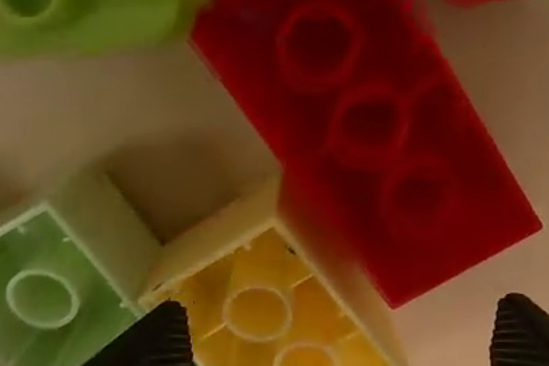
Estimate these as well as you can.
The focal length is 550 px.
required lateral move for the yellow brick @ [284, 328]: left
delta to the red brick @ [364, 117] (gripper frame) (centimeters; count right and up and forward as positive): [+0.4, +3.2, +1.7]
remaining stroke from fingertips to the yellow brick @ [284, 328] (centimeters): 1.0
